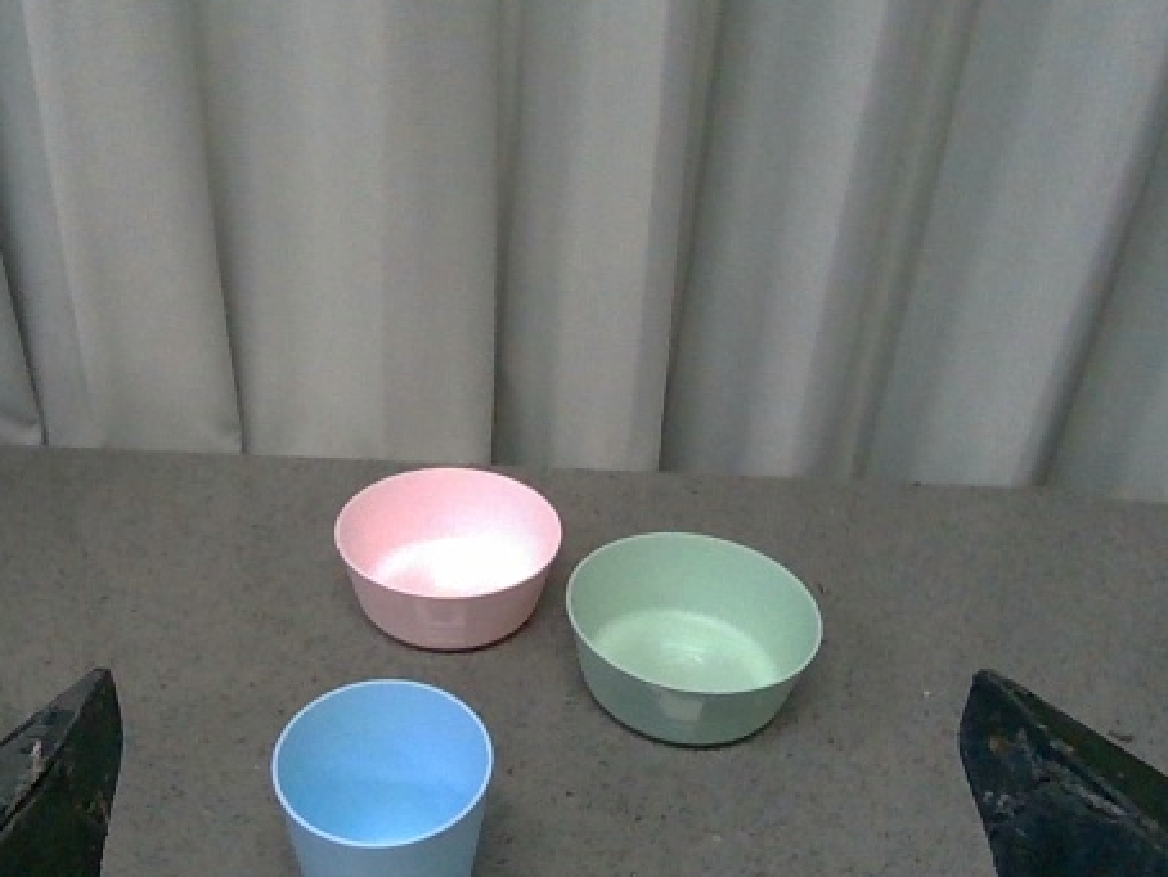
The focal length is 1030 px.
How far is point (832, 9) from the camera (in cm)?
55.8
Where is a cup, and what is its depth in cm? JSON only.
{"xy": [379, 765], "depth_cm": 40.9}
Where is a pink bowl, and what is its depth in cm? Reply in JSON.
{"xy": [443, 546], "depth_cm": 60.5}
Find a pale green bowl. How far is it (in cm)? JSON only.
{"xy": [695, 628], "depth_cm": 54.0}
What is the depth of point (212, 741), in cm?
48.0
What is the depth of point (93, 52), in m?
0.55
